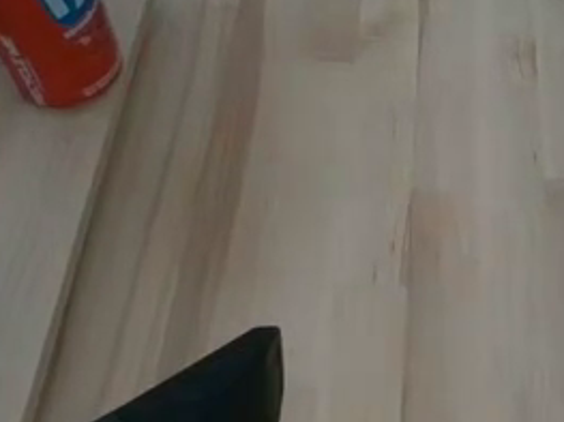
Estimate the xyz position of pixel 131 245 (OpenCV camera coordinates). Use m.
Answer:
(-0.088, 0.022, 0.450)

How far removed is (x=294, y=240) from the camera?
17.58 inches

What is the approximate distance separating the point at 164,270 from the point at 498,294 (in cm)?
20.6

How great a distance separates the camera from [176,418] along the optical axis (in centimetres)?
7.5

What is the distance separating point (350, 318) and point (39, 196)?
0.611ft

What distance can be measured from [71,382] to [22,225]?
0.292 ft

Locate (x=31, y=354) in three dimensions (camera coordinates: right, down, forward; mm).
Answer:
(-120, 71, 368)

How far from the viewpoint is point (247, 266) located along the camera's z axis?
43.8 cm

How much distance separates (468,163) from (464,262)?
7.8 centimetres

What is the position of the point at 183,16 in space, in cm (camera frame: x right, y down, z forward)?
(-6.9, -14.4, 54.9)

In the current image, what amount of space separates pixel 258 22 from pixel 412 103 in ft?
0.443

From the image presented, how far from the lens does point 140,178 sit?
0.475 metres

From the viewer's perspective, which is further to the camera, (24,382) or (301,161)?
(301,161)

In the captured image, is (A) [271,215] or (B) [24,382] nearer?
(B) [24,382]

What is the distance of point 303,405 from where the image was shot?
0.391 m

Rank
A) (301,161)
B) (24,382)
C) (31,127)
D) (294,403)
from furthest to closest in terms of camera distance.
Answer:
1. (301,161)
2. (31,127)
3. (294,403)
4. (24,382)

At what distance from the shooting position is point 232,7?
55.3 cm

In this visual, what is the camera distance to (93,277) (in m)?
0.439

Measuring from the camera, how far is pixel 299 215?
0.456m

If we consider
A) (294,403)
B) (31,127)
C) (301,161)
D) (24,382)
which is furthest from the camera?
(301,161)

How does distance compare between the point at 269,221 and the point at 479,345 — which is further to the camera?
the point at 269,221

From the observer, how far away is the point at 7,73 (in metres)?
0.463

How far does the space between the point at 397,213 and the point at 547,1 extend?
9.67 inches
